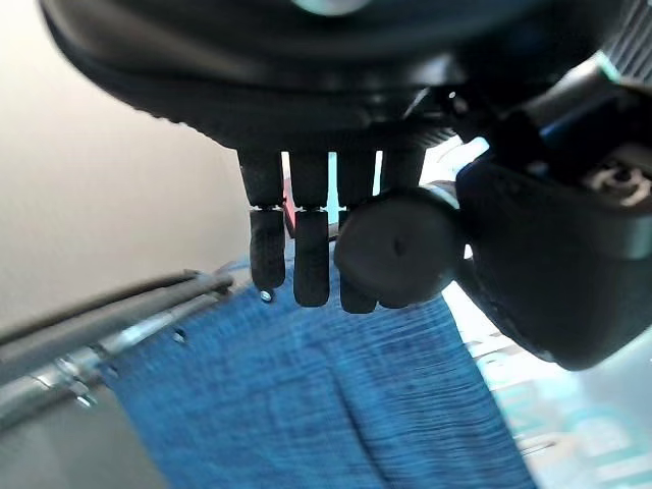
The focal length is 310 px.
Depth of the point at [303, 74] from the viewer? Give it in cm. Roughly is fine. Maybe 5 cm.
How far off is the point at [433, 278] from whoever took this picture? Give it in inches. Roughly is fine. That's 3 in.
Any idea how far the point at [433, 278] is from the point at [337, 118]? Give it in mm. About 44 mm apart.
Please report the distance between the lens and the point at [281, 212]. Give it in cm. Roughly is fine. 12 cm, roughly.
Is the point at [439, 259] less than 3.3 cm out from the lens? No
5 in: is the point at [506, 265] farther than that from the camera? No
